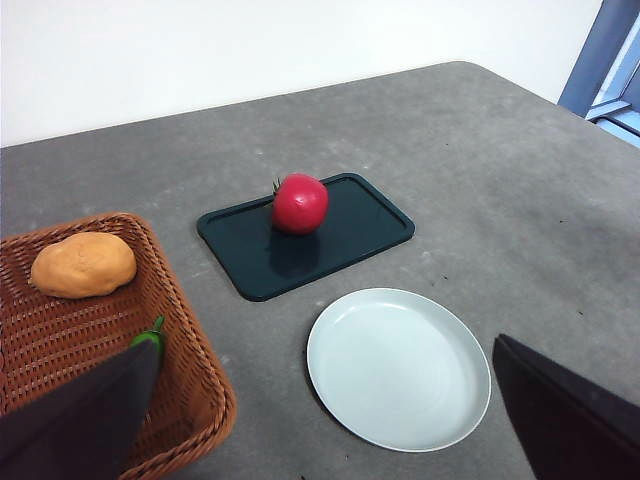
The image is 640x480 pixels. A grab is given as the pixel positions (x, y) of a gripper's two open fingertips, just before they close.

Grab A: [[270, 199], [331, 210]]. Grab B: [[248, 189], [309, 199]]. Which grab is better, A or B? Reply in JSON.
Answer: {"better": "A", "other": "finger_hits_object"}

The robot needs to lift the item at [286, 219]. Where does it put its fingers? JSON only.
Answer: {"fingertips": [[266, 201], [334, 209]]}

